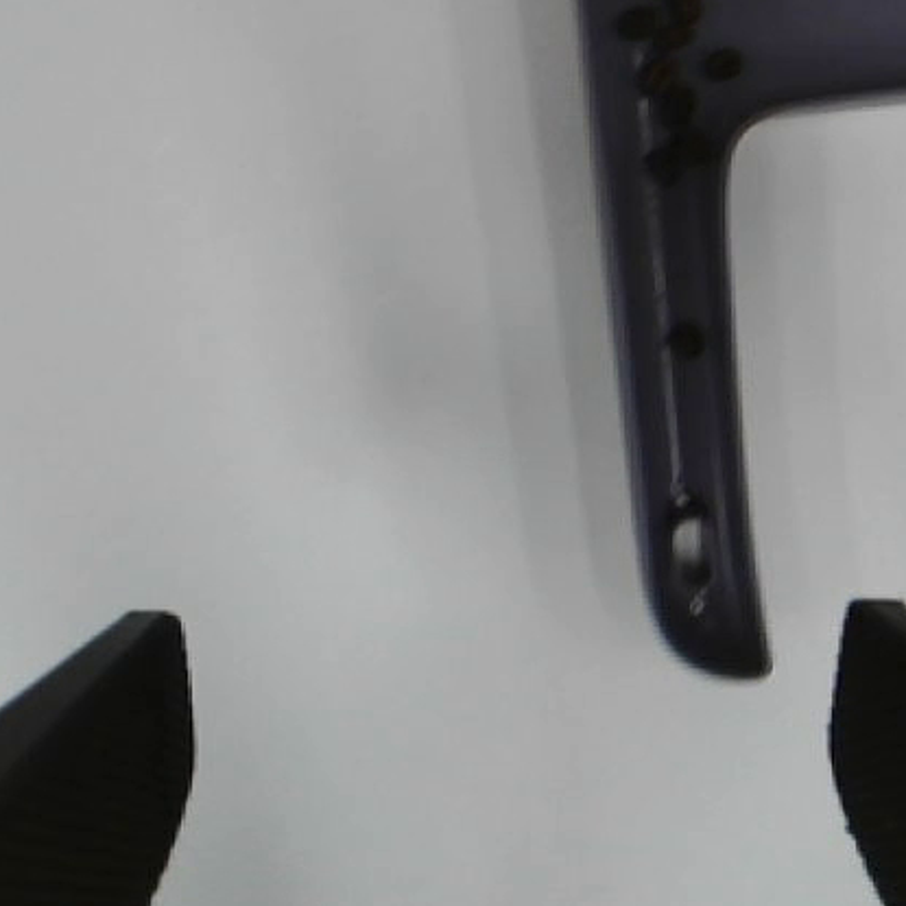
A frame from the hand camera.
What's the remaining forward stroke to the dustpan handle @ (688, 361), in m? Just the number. 0.162
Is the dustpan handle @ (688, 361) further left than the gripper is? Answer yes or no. No
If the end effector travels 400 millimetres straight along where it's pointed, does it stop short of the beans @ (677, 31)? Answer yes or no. No
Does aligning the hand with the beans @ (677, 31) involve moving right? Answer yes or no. Yes
